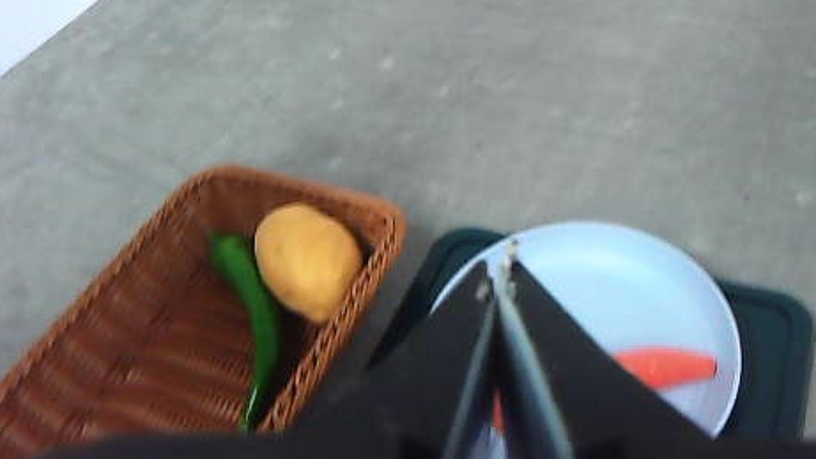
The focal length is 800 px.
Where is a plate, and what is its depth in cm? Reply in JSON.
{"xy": [631, 287], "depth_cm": 54.1}
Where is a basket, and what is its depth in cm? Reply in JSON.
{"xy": [151, 350], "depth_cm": 56.1}
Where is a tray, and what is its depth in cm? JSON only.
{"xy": [776, 325], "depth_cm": 51.7}
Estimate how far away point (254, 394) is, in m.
0.499
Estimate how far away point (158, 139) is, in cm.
74.8
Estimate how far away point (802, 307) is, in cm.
51.8
